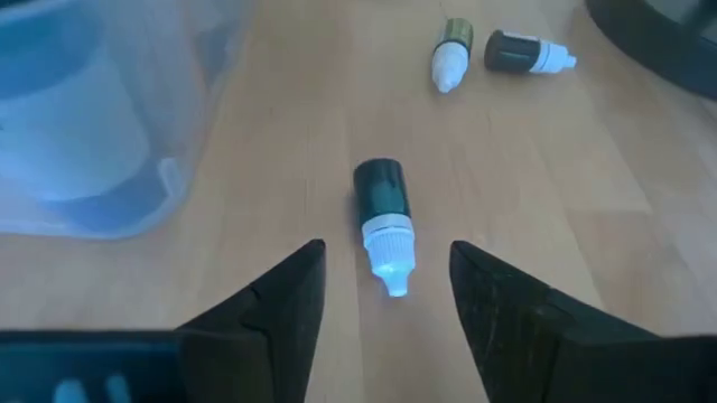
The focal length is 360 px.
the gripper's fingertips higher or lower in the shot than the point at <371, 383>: higher
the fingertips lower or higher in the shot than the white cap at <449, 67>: lower
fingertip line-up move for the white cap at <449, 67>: 0.03m to the right, 0.06m up
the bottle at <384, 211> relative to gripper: 0.00m to the left, 0.01m up, 0.02m forward
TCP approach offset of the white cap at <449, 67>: 0.09m
